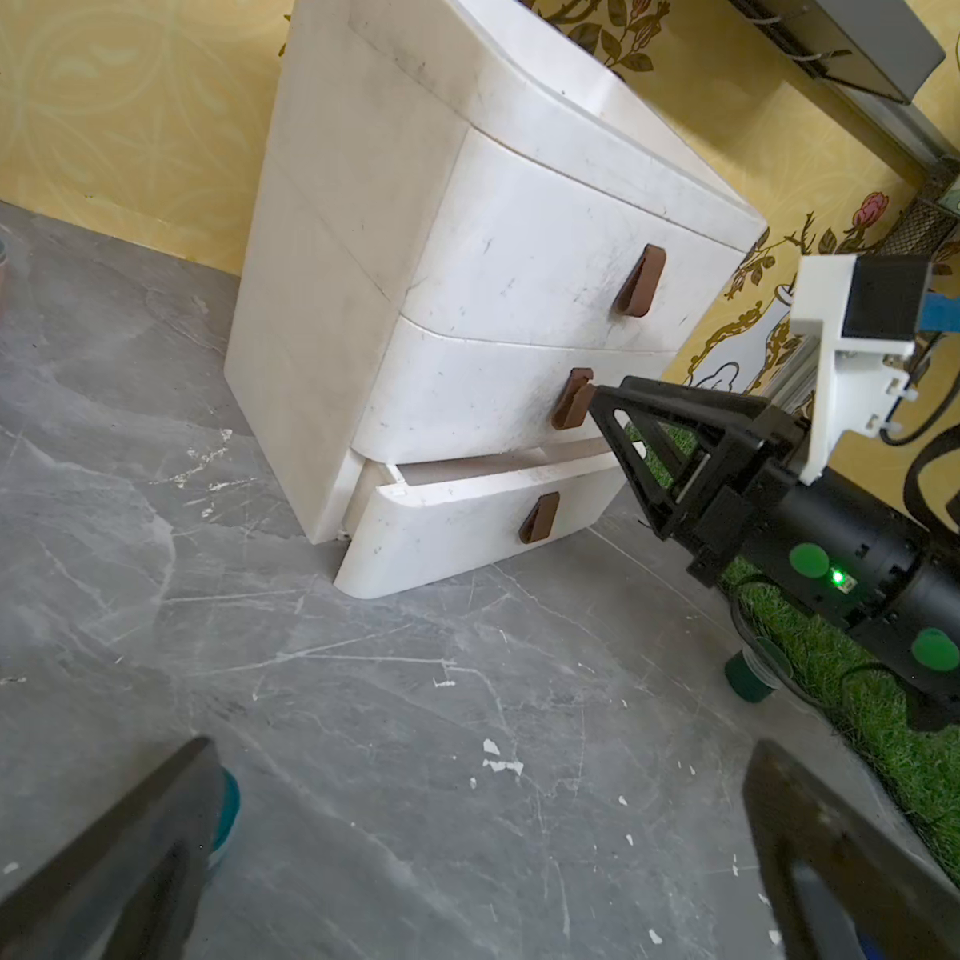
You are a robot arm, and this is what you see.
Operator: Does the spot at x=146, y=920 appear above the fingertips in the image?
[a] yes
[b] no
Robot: b
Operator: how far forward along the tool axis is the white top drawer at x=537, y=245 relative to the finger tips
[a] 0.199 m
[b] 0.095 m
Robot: a
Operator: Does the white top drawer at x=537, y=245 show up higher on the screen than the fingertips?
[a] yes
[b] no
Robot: a
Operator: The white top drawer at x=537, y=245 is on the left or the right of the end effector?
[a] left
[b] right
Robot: b
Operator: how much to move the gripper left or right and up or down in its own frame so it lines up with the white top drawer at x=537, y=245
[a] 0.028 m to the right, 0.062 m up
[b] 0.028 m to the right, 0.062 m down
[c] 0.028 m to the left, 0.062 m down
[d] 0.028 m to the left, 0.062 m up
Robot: a
